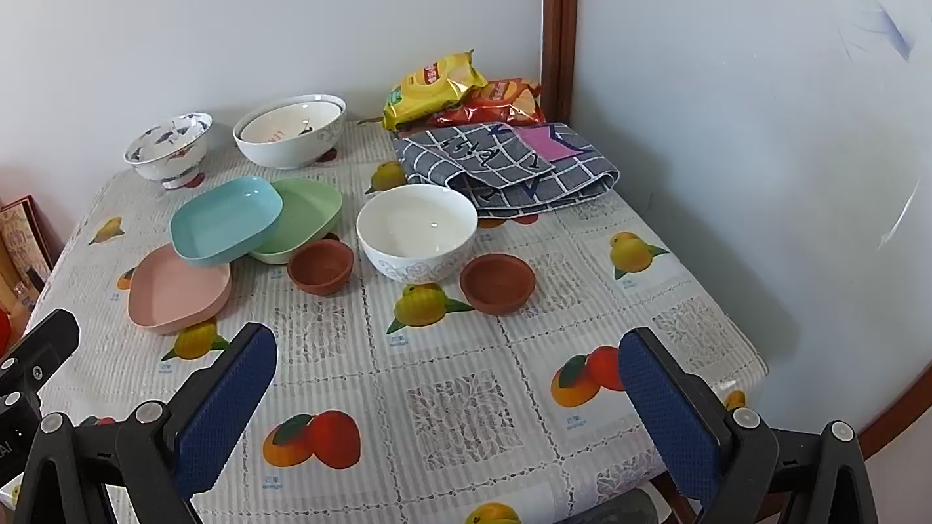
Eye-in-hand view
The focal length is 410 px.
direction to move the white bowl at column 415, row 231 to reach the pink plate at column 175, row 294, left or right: left
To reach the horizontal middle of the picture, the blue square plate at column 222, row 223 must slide right.
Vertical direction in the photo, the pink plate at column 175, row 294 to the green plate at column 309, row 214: up.
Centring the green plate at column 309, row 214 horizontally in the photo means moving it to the right.
